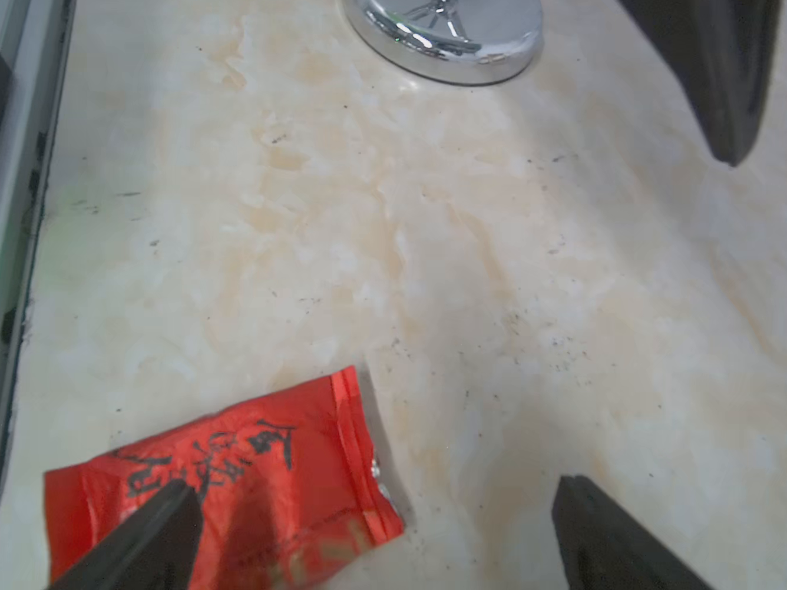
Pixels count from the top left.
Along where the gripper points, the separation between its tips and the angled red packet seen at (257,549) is 1.7 centimeters.
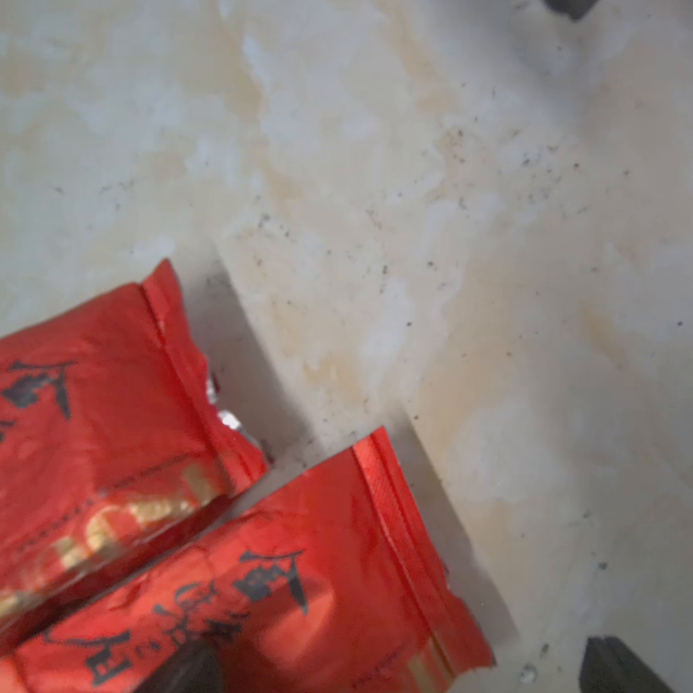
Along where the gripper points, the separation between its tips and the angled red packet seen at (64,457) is 1.3 centimeters.
